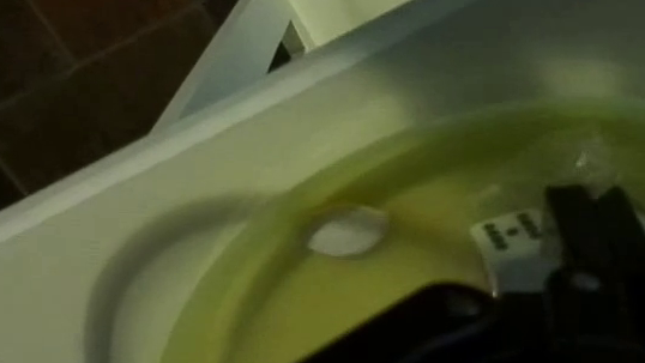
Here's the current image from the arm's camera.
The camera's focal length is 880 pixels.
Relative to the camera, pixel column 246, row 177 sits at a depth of 196 millimetres.
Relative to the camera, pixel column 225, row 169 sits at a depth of 196 millimetres.
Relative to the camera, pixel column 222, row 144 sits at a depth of 193 millimetres.
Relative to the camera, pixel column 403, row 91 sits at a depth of 183 millimetres.
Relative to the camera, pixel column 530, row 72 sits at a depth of 178 millimetres.
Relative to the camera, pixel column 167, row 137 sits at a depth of 198 millimetres.
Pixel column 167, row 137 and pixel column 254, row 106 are 22 millimetres apart.
